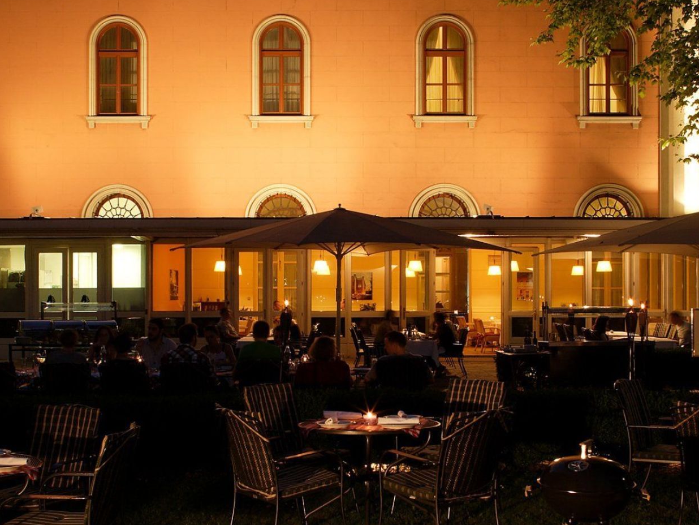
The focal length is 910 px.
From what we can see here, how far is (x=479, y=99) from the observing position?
1975 centimetres

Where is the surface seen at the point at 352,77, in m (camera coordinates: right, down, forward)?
(0.06, -4.01, 19.61)

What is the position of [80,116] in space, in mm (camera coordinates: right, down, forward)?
(-5862, -3178, 19528)

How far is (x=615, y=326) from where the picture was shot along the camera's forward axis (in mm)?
18174

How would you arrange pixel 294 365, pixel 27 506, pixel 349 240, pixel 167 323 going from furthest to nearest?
pixel 167 323 → pixel 294 365 → pixel 349 240 → pixel 27 506

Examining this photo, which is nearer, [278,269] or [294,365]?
[294,365]

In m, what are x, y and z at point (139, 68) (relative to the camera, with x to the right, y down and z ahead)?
(-4.59, -4.24, 19.62)

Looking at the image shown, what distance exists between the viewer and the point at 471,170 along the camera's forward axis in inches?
778

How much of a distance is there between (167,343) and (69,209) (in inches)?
359

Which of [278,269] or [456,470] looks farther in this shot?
[278,269]

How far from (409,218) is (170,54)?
20.9 feet

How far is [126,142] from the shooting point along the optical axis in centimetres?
1955

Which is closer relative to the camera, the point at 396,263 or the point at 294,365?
the point at 294,365

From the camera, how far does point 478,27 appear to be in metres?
19.7

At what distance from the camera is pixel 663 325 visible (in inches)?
691

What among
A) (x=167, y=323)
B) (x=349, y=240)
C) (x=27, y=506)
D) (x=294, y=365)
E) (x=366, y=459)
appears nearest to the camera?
(x=27, y=506)

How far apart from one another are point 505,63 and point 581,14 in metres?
4.59

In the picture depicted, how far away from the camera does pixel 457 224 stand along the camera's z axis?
18121 mm

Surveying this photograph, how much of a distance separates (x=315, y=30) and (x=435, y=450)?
13.8 meters

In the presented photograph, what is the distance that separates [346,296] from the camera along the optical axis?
1918cm

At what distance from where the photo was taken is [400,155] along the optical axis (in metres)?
19.7

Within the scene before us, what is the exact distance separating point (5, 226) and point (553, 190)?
37.5ft

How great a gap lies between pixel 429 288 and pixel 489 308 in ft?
4.47
